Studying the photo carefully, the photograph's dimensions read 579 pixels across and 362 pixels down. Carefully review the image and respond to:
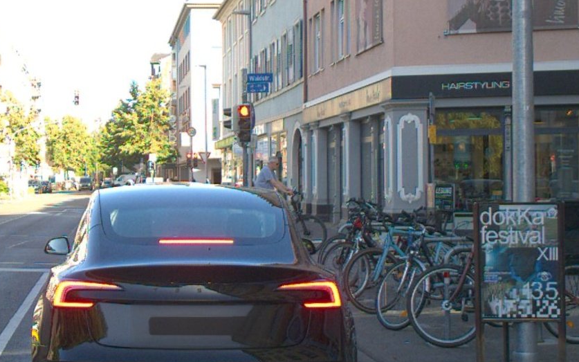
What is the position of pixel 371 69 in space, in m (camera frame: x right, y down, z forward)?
(2.16, -2.85, 30.47)

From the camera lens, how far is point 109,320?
18.7 ft

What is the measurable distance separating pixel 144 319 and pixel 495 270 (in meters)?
3.91

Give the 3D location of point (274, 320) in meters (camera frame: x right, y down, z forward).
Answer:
(-0.08, 0.69, 5.80)

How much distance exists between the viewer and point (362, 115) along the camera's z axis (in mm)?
31445

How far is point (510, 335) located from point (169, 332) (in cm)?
439

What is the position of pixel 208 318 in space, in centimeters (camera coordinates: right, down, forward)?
(-41, 67, 573)

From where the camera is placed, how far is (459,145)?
32.0 meters

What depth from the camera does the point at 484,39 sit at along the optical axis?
27.5 metres

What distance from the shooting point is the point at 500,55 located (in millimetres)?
27431

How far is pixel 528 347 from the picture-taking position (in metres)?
8.82

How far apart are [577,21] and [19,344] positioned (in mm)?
19981

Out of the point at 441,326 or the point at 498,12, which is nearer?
the point at 441,326

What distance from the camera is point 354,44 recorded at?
32.3m

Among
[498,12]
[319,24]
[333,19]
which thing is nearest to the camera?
[498,12]

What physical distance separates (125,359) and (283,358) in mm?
815

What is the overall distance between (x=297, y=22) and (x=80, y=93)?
82.5ft

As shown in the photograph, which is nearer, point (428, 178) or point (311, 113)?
point (428, 178)

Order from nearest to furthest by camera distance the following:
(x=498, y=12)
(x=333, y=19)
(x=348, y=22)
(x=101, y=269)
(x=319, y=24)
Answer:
(x=101, y=269)
(x=498, y=12)
(x=348, y=22)
(x=333, y=19)
(x=319, y=24)

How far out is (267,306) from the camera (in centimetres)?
576

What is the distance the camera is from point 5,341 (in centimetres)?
1018

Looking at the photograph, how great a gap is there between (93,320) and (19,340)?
4.81 metres

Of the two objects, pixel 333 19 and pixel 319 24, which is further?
pixel 319 24
